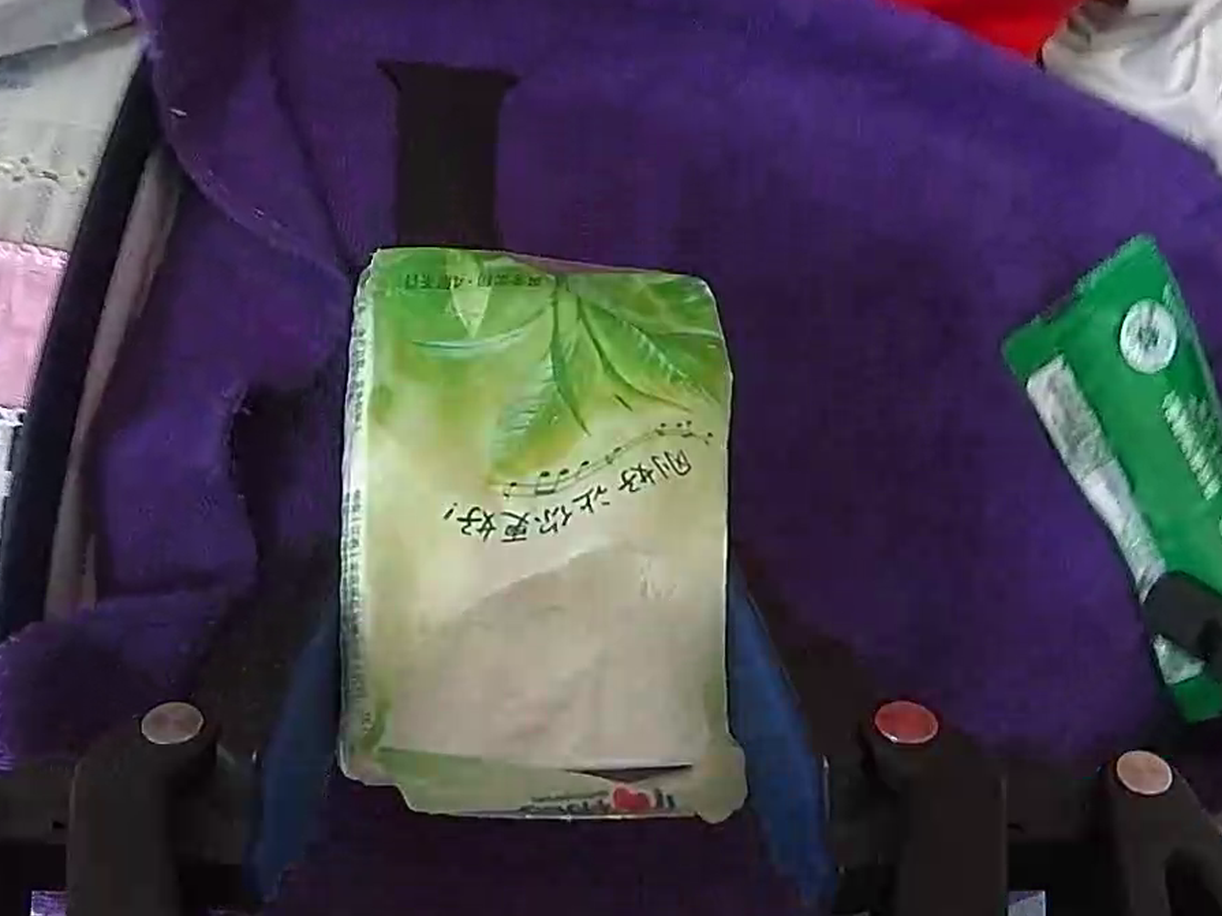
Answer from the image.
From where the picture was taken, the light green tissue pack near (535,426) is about 4 inches away.
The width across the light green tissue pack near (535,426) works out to 2 inches.
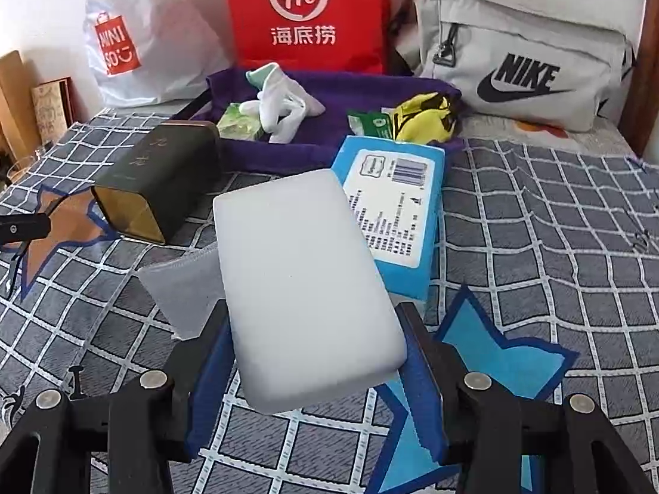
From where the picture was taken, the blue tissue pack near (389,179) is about 11 inches away.
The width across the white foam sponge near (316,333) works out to 2 inches.
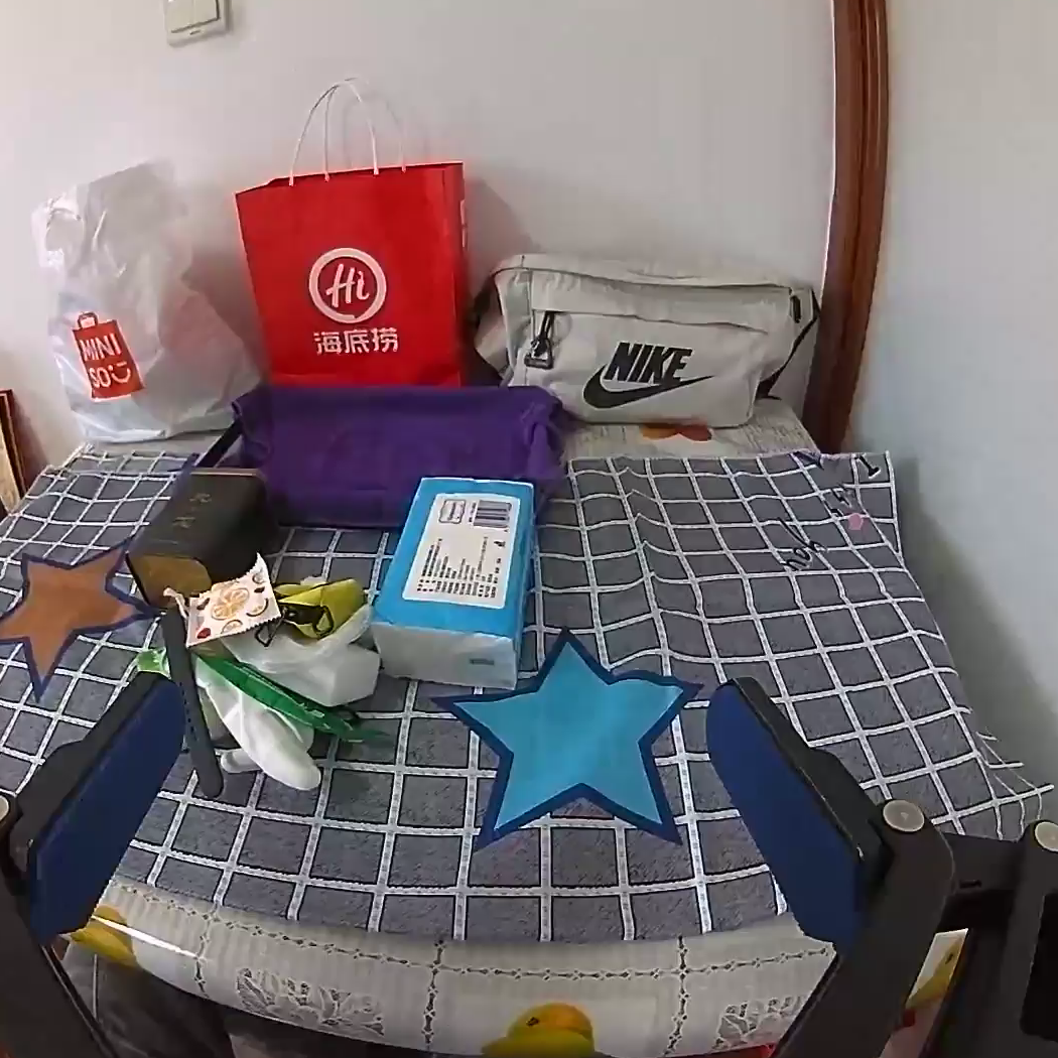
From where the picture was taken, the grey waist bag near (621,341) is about 25 inches away.
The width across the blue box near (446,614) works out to 4 inches.
